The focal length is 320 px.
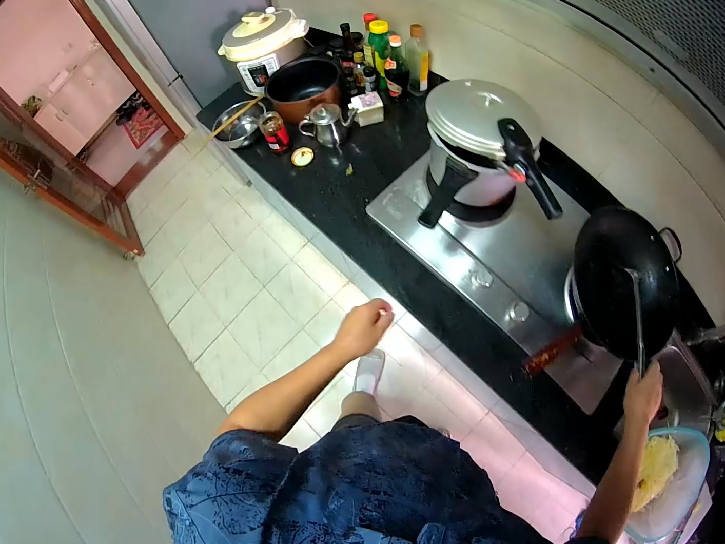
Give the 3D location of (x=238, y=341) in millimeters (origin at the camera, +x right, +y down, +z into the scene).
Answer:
(-612, 343, 1454)

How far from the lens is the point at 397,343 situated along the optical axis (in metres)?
1.332

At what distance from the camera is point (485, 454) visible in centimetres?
113.2

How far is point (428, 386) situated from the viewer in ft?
4.191

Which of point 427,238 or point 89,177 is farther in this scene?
point 89,177

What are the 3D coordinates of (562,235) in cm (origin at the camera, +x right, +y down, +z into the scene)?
(46.3, -8.5, 62.2)

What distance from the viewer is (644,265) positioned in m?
0.533

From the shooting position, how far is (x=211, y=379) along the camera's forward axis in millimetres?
1422

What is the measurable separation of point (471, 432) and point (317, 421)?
691mm

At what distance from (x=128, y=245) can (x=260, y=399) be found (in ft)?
6.149

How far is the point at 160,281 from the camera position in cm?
162.9

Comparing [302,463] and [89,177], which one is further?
[89,177]

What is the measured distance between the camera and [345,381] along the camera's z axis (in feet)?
4.796

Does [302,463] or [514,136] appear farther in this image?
[514,136]

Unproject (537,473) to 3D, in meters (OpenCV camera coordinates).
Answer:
(0.758, 0.861, 0.987)

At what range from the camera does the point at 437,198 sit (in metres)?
0.521

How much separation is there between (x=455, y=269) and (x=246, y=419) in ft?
1.779

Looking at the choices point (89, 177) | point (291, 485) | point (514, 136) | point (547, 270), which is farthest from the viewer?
point (89, 177)

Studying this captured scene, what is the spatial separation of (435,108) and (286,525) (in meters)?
0.660

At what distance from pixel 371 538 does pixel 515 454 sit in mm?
1282

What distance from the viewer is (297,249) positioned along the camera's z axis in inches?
62.02

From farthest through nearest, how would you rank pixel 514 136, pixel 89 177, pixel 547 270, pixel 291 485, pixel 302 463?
pixel 89 177
pixel 547 270
pixel 514 136
pixel 302 463
pixel 291 485

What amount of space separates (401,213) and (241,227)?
3.942 feet
